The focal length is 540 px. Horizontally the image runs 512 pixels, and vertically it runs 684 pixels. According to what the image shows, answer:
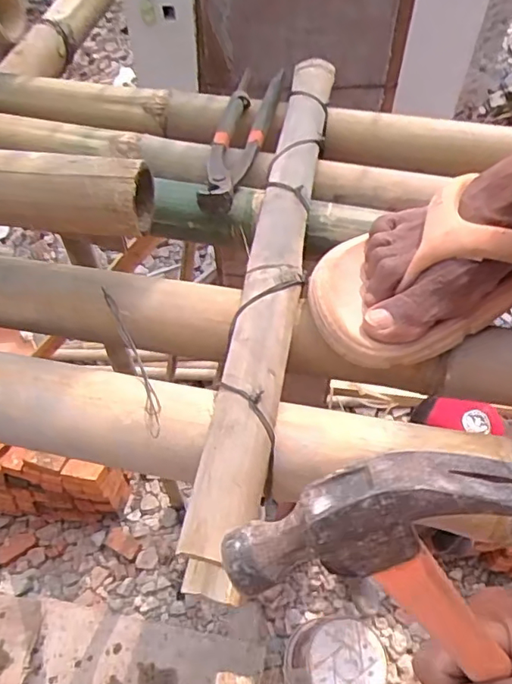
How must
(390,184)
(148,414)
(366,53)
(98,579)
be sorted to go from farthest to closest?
(98,579) > (366,53) > (390,184) > (148,414)

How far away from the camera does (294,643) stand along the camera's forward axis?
1.949 meters

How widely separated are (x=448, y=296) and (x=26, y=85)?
1.547 ft

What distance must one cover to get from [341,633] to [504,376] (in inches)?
64.18

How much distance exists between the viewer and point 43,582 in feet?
6.942

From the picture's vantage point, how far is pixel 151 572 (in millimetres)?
2152

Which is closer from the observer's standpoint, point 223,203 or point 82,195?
point 82,195

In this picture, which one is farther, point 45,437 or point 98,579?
point 98,579

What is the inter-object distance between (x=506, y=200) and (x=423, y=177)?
0.509 feet

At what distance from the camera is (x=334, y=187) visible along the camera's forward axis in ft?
1.550

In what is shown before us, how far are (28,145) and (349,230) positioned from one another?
12.43 inches

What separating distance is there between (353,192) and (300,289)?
14.3 centimetres

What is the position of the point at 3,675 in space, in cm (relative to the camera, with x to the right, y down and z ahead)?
(-87.2, 115.0, 186.2)

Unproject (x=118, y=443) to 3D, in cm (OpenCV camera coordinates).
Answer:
(-8.4, 6.2, 32.9)

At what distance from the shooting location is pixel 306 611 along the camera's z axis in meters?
2.067

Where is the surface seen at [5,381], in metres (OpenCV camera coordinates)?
(-0.157, 0.025, 0.339)

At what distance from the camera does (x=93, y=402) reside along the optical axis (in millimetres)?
333

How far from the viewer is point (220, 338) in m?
0.376

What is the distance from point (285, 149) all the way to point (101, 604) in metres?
2.077

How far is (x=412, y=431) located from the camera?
324 mm

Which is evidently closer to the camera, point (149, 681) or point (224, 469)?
point (224, 469)

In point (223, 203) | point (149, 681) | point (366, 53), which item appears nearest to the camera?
point (223, 203)

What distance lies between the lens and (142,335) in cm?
38.5
